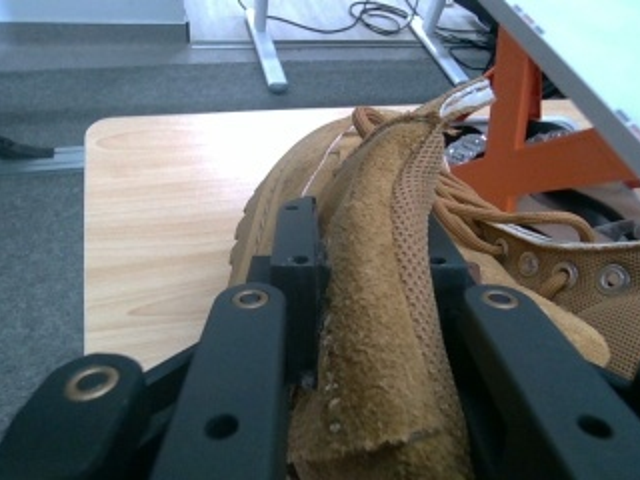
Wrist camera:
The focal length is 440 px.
From where this photo was taken, how far away is pixel (67, 107)?
Options: 29.5 inches | 83.9 inches | 49.7 inches
Answer: 49.7 inches
Given 6 inches, is the collar at (391, 301) nearer the camera than that?
Options: No | Yes
Answer: Yes
Which has the lower depth value, pixel (567, 21) or pixel (351, 423)?
Options: pixel (351, 423) | pixel (567, 21)
Answer: pixel (351, 423)
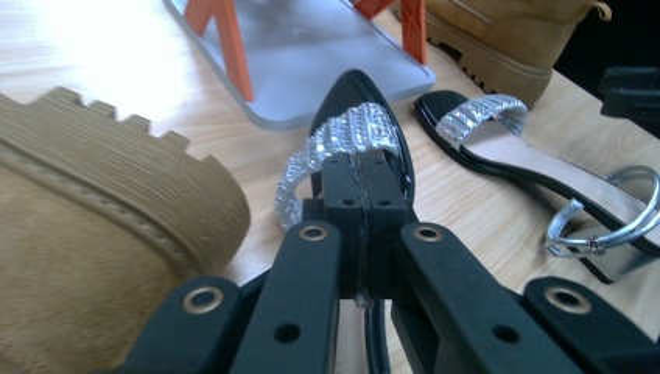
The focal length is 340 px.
From where this photo was taken, how far away is pixel (308, 329)?
Options: 2.0 inches | 3.2 inches
Answer: 2.0 inches
Given 12 inches, is pixel (175, 245) nearer the camera than that?
Options: Yes | No
Answer: Yes
Which has the lower depth value, pixel (50, 318) or the silver strap at (366, 117)?
Options: pixel (50, 318) | the silver strap at (366, 117)
Answer: pixel (50, 318)
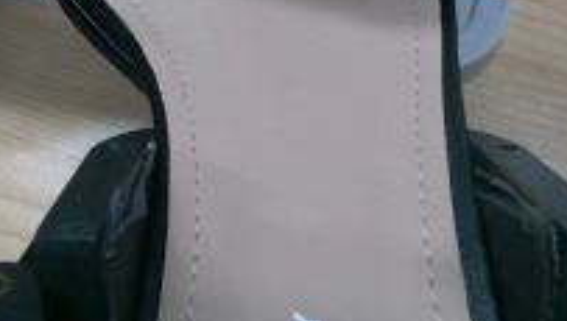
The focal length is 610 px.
From where this photo was taken, how far away is pixel (99, 121)?
Options: 3.9 inches | 7.3 inches | 1.1 inches | 2.0 inches
Answer: 7.3 inches
Given 5 inches, is pixel (492, 154) nearer the camera than that?
Options: No | Yes
Answer: Yes
